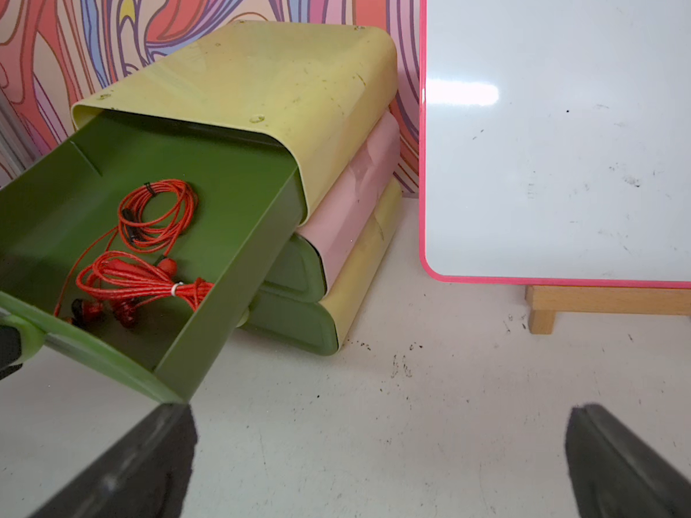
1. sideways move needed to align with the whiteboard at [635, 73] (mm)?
right: 213 millimeters
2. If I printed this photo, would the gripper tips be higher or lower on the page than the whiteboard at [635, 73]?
lower
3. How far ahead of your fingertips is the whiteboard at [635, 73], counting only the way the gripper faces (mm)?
approx. 287 millimeters
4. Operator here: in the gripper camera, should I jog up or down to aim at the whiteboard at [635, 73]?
up
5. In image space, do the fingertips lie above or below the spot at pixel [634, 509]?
above
